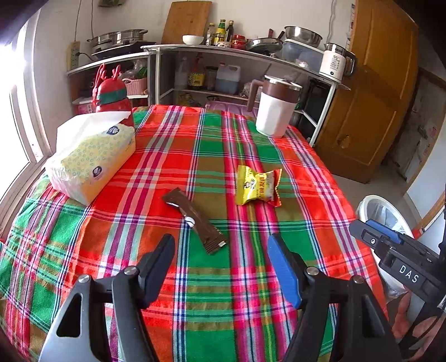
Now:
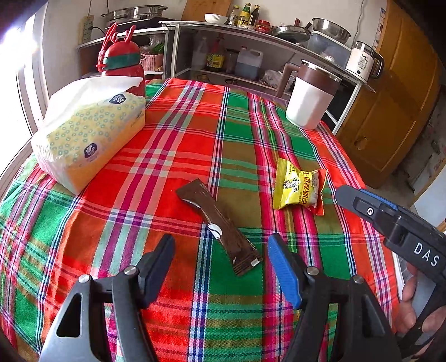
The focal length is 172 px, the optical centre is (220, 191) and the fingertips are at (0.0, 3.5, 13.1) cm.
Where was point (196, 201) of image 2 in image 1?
[177, 203]
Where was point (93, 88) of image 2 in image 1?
[93, 122]
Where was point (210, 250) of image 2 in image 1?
[188, 237]
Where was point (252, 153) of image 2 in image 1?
[222, 164]
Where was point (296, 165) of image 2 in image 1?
[260, 169]
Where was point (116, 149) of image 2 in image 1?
[115, 170]
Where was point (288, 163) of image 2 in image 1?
[247, 168]
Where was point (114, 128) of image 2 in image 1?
[113, 154]
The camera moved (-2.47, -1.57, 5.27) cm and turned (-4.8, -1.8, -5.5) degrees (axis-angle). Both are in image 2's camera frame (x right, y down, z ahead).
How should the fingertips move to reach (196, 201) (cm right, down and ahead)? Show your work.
Match in image 1: (177, 203)
Lens distortion: small
Corrected for the turn = (177, 203) rotated by (4.8, 1.8, 5.5) degrees = (182, 185)
Shift in y = 185 - 201 = -16 px
Pixels from centre = 185 - 191 = -6 px
Depth = (focal length * move down - pixels from centre * move ahead) / shift = (172 * (-1.57) - (-6) * 5.27) / (-16) = (-270.04 - (-31.62)) / (-16) = -238.42 / (-16) = 14.9 cm
Right of the camera = (x - centre x) * depth / focal length = (196 - 220) * 14.9 / 172 = -2.1 cm
Down from the camera = (y - centre y) * depth / focal length = (201 - 191) * 14.9 / 172 = 0.9 cm
Offset = (right, down, depth) - fingertips = (-2.1, 0.9, 14.9) - (0.0, 3.5, 13.1) = (-2.1, -2.6, 1.8) cm
Between the fingers? no
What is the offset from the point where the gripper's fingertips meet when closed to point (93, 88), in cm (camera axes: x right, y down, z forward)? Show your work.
Match in image 1: (93, 122)
Lens distortion: too large to triangulate
Estimated depth ~ 12.5 cm
Right of the camera ~ -14.1 cm
Down from the camera ~ -11.5 cm
Offset = (right, down, depth) - fingertips = (-14.1, -11.5, 12.5) - (0.0, 3.5, 13.1) = (-14.1, -15.0, -0.6) cm
Between the fingers? no
